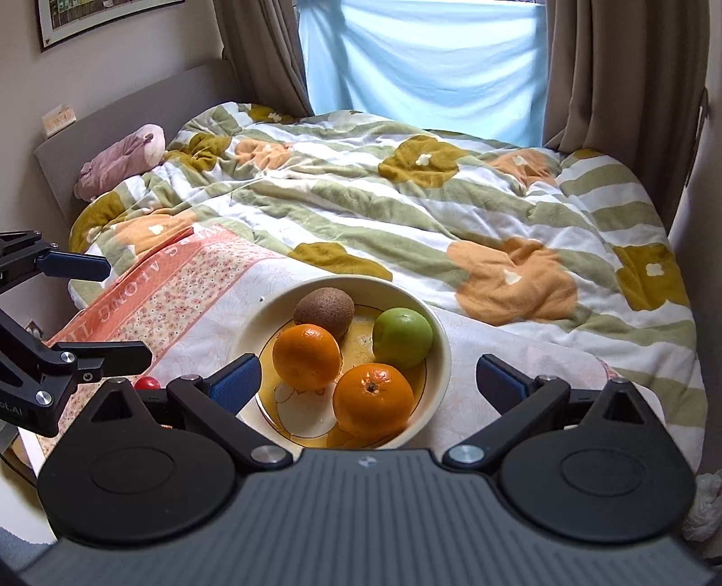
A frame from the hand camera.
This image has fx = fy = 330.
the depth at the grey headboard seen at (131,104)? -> 104.1 cm.
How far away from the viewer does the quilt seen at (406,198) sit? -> 85.4 cm.
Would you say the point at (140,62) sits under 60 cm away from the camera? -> No.
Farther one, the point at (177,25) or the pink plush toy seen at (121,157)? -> The point at (177,25).
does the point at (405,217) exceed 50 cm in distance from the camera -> Yes.
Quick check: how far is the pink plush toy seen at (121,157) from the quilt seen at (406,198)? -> 104.7 cm.
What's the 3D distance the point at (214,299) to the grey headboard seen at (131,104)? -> 128.8 cm.
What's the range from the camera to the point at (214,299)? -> 40.3 cm.
